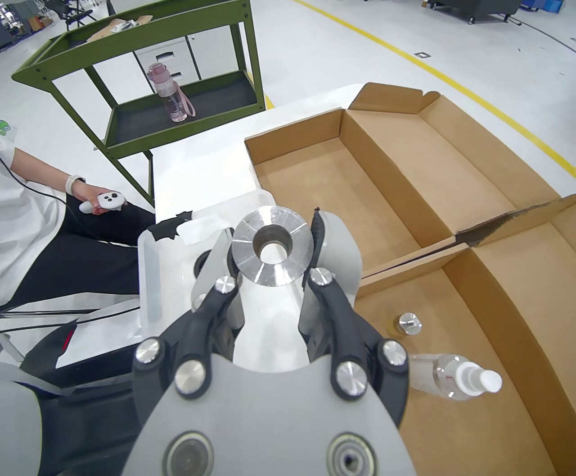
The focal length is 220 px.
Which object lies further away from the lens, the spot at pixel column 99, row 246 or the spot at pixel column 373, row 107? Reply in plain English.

The spot at pixel column 99, row 246.

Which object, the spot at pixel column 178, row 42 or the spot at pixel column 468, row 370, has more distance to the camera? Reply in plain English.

the spot at pixel column 178, row 42

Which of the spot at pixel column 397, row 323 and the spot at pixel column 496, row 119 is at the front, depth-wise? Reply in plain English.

Closer: the spot at pixel column 397, row 323

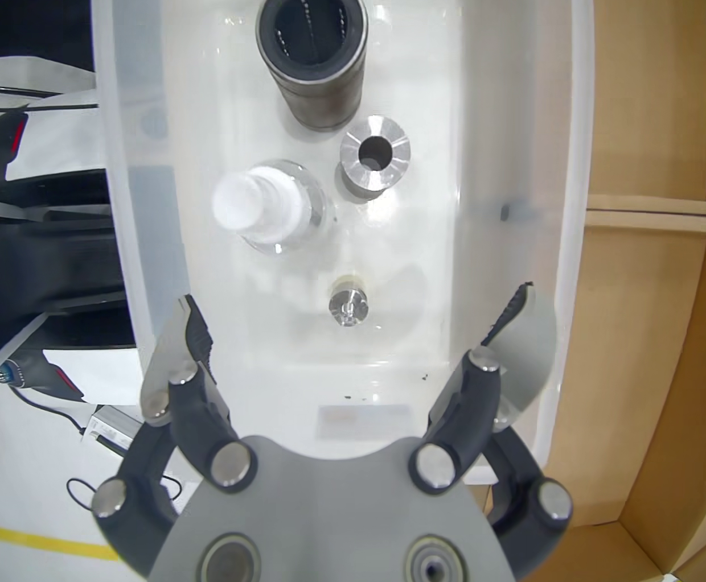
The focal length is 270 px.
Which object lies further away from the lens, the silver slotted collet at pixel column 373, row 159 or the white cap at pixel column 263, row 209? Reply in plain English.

The silver slotted collet.

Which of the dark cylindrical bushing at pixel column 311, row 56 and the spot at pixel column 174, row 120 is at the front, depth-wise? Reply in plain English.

Closer: the dark cylindrical bushing at pixel column 311, row 56

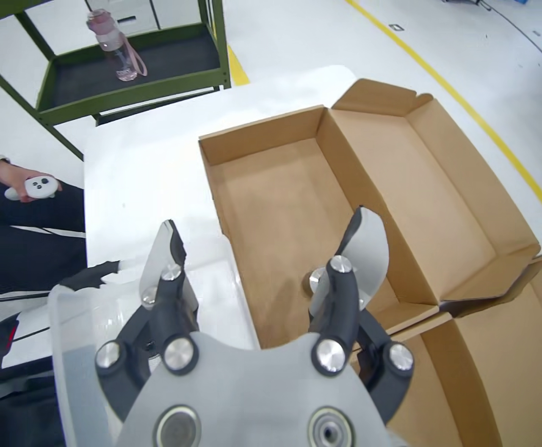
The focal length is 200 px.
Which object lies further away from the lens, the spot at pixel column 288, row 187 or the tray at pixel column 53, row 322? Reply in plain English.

The spot at pixel column 288, row 187.

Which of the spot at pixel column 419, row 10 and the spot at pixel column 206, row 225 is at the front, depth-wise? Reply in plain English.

Closer: the spot at pixel column 206, row 225

